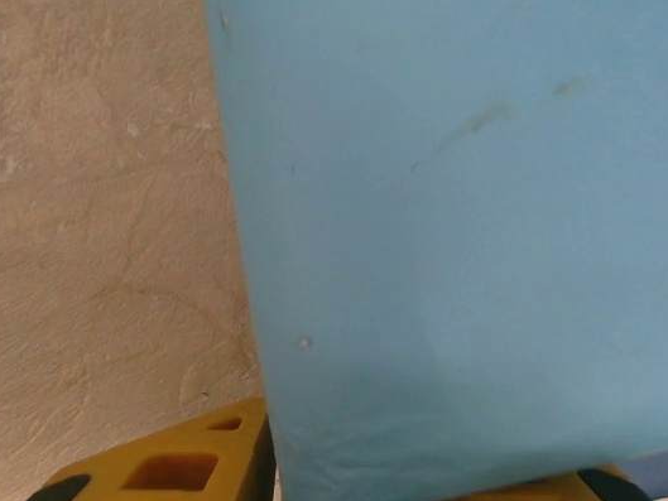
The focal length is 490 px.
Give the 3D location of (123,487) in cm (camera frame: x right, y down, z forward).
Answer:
(-2.7, 3.1, 6.3)

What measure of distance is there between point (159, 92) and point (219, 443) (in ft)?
0.255

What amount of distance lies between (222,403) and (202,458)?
0.047 m

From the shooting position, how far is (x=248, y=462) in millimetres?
69

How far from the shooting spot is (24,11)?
10.5cm

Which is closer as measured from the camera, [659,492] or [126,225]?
[126,225]

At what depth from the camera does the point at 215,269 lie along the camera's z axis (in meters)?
0.115

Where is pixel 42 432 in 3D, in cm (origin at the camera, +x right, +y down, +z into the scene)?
(-6.7, 4.2, 11.2)

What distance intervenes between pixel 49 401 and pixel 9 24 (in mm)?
85

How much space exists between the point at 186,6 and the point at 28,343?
8.5 centimetres

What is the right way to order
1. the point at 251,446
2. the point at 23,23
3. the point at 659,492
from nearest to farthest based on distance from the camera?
the point at 251,446
the point at 23,23
the point at 659,492

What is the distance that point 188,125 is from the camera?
11.1 cm

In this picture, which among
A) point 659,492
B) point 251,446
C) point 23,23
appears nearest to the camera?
point 251,446

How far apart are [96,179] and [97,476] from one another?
0.224 feet

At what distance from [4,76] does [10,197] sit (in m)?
0.027

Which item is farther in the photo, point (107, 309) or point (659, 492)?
point (659, 492)

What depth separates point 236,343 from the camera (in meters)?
0.116

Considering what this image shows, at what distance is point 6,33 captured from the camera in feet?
0.345

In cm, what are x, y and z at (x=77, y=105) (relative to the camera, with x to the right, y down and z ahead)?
(-5.8, -3.3, 10.8)

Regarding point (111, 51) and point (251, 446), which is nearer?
point (251, 446)

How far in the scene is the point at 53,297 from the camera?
0.110 meters

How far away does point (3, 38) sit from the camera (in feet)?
0.345

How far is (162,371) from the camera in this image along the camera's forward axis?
0.115 m
